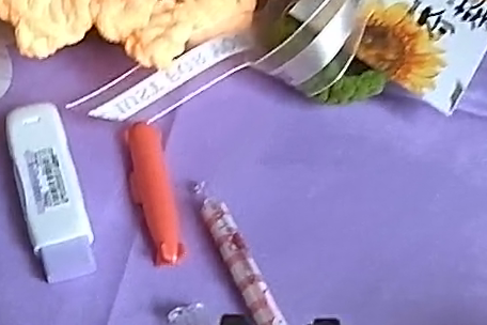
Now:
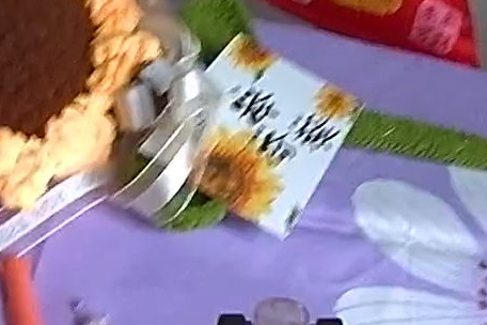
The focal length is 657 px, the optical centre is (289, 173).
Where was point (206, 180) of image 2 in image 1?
[363, 48]
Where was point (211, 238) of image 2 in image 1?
[367, 114]
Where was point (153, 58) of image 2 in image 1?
out of view
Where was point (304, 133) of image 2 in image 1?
[463, 10]
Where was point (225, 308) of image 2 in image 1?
[383, 190]
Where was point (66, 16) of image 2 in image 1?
out of view
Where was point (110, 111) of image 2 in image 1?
out of view
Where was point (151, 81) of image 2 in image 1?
out of view
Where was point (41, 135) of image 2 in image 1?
out of view
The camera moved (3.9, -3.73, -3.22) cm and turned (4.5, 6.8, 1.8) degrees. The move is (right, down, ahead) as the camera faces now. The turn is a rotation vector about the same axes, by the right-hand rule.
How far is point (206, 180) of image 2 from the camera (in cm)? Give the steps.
In image 1: (363, 48)
Lens distortion: small
With the camera's turn undone = (363, 48) rotated by (-4.5, -6.8, -1.8) degrees = (281, 100)
Disparity in y = 100 − 180 = -80 px
Pixels from centre = 100 − 173 = -73 px
Depth = (focal length × move down − pixels from centre × move ahead) / disparity = (657 × (-3.73) − (-73) × (-3.22)) / (-80) = (-2450.61 − 235.06) / (-80) = -2685.67 / (-80) = 33.6 cm
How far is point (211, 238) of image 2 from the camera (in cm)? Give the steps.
In image 1: (367, 114)
Lens distortion: small
With the camera's turn undone = (367, 114) rotated by (-4.5, -6.8, -1.8) degrees = (287, 165)
Disparity in x = 287 − 211 = 76 px
Pixels from centre = 287 − 289 = -2 px
Depth = (focal length × move right − pixels from centre × move ahead) / disparity = (657 × 3.9 − (-2) × (-3.22)) / 76 = (2562.3 − 6.44) / 76 = 2555.86 / 76 = 33.6 cm
